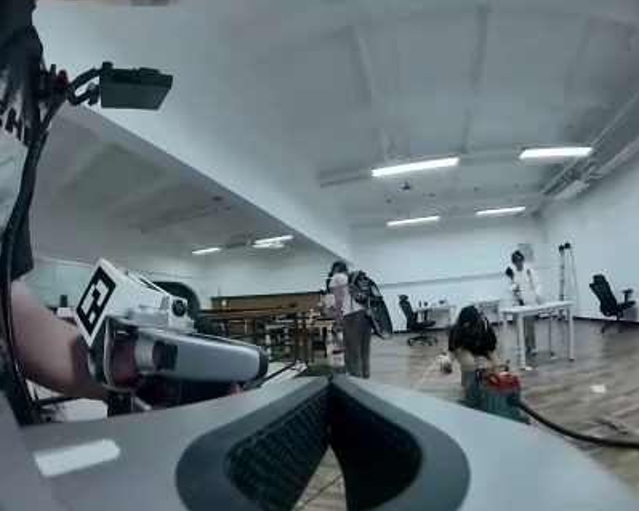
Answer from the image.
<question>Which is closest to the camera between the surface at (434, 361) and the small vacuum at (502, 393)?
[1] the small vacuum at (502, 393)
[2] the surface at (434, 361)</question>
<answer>[1]</answer>
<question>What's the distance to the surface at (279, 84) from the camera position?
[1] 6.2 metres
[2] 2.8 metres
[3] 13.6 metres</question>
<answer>[2]</answer>
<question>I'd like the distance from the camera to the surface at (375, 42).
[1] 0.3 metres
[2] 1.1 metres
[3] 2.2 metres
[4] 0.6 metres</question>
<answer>[3]</answer>
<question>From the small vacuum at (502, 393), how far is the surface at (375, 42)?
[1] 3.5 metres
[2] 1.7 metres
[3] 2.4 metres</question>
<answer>[1]</answer>
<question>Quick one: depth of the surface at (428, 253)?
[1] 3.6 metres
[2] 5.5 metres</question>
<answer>[2]</answer>
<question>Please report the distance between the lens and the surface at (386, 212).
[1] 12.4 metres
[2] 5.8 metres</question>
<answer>[2]</answer>
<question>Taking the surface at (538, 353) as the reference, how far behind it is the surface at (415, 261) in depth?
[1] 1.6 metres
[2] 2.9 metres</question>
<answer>[2]</answer>
